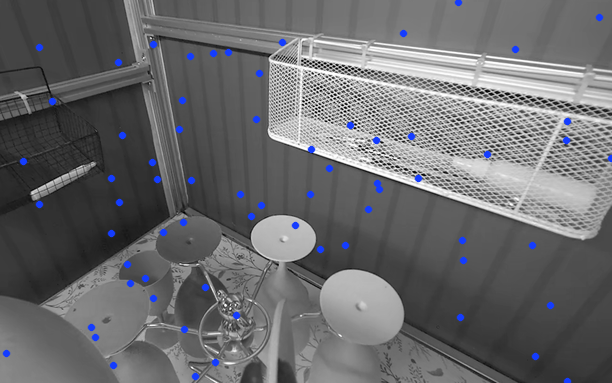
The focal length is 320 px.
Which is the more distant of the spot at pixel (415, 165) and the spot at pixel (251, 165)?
The spot at pixel (251, 165)
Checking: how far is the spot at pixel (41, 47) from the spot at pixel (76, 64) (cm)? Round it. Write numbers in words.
Six centimetres
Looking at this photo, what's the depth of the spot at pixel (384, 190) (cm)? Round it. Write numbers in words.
Fifty-seven centimetres
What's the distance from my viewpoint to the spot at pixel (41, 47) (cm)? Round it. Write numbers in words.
Fifty-four centimetres
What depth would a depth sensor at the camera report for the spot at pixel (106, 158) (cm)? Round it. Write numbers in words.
Seventy-one centimetres
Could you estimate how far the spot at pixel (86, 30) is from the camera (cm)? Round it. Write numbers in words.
Sixty centimetres
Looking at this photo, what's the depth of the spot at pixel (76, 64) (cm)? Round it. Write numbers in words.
Sixty centimetres
